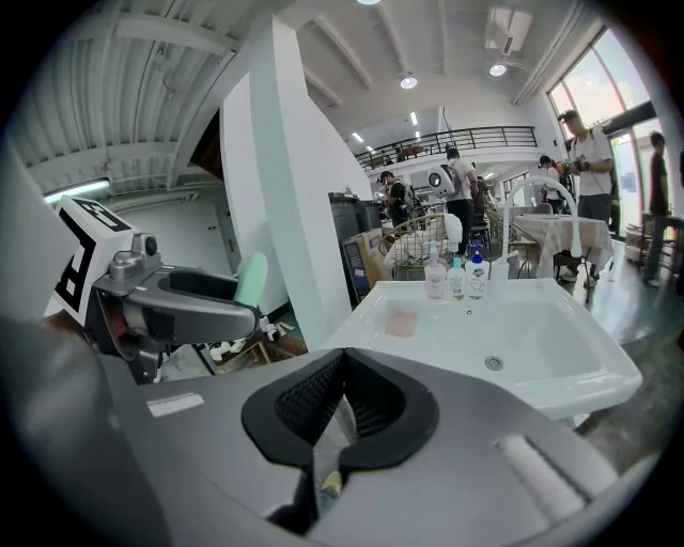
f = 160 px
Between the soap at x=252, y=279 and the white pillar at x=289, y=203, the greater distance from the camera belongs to the white pillar.
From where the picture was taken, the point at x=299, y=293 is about 771 millimetres away.
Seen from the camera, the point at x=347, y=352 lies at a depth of 98 millimetres.
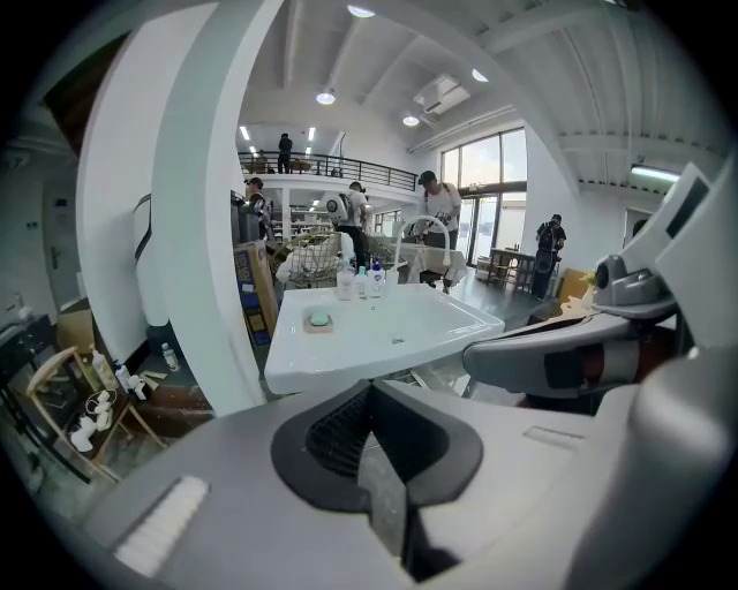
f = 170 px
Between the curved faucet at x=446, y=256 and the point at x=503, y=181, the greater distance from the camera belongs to the point at x=503, y=181.
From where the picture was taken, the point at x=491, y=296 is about 2860 millimetres away.
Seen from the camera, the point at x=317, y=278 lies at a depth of 1105 millimetres.
